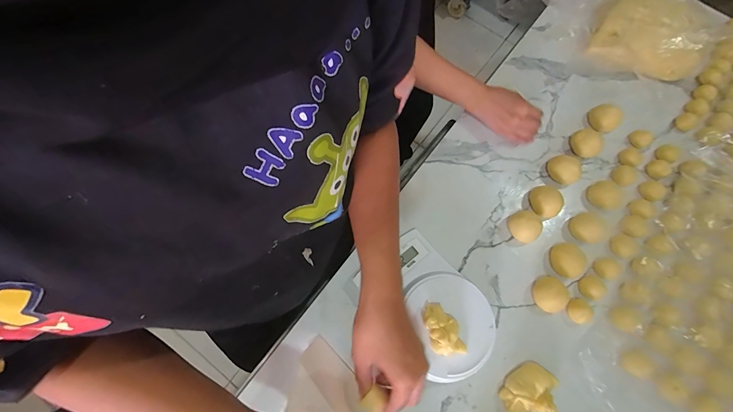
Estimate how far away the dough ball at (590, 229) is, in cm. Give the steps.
Opposite edges: (567, 227), (608, 227)
Real size ≈ 6.1 cm
Size in the image = 608 − 567 = 41 px
Focal length ≈ 320 px
Depth = focal length × real size ÷ size in the image = 320 × 6.1 ÷ 41 = 47.6 cm
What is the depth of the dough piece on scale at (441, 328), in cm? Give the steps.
Opposite edges: (433, 302), (449, 355)
Real size ≈ 6.9 cm
Size in the image = √((449 − 433)² + (355 − 302)²) = 55 px
Depth = focal length × real size ÷ size in the image = 320 × 6.9 ÷ 55 = 40.1 cm
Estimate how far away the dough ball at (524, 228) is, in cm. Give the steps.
Opposite edges: (507, 226), (542, 226)
Real size ≈ 5.4 cm
Size in the image = 542 − 507 = 35 px
Depth = focal length × real size ÷ size in the image = 320 × 5.4 ÷ 35 = 49.4 cm
